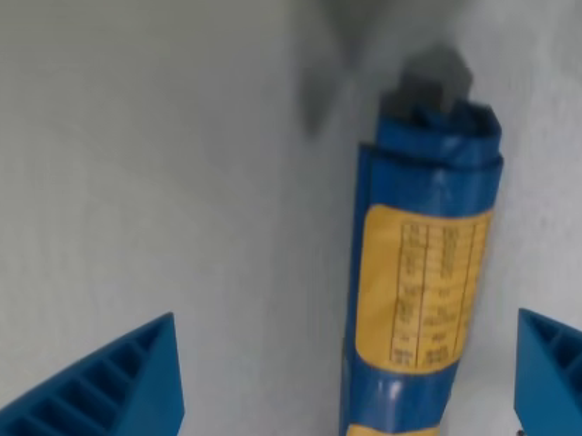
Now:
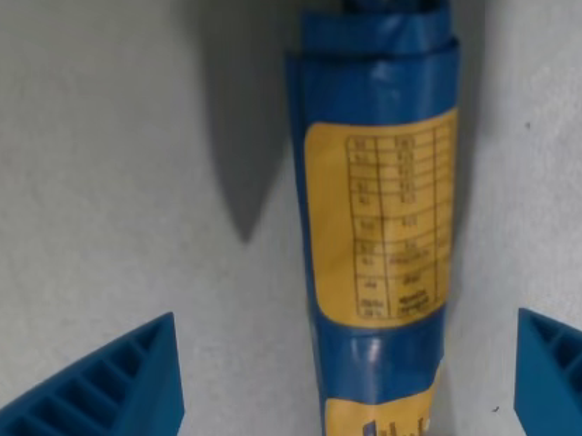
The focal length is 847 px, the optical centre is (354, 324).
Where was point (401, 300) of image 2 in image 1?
[427, 353]
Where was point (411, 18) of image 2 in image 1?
[470, 141]
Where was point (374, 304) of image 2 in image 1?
[405, 354]
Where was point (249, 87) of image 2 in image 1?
[320, 162]
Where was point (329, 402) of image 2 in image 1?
[351, 428]
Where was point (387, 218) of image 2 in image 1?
[427, 288]
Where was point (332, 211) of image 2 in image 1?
[381, 276]
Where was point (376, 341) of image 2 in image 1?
[400, 383]
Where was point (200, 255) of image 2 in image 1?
[255, 290]
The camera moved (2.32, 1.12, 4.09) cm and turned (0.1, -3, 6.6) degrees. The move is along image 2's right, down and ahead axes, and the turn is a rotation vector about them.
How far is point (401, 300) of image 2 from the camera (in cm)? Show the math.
In image 1: (427, 353)
Lens distortion: small
Without the rotation = (427, 353) rotated by (-0.1, 3, -6.6) degrees = (475, 343)
Parallax in x = 475 - 401 = 74 px
Pixels from centre = 475 - 354 = 121 px
Depth = (focal length · move right - pixels from centre · move ahead) / parallax = (847 · 2.32 - 121 · 4.09) / 74 = (1965.04 - 494.89) / 74 = 1470.15 / 74 = 19.9 cm
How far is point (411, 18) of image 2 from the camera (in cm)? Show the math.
In image 1: (470, 141)
Lens distortion: small
Without the rotation = (470, 141) rotated by (-0.1, 3, -6.6) degrees = (493, 126)
Parallax in y = 126 - 18 = 108 px
Pixels from centre = 126 - 324 = -198 px
Depth = (focal length · move down - pixels from centre · move ahead) / parallax = (847 · 1.12 - (-198) · 4.09) / 108 = (948.64 - (-809.82)) / 108 = 1758.46 / 108 = 16.3 cm
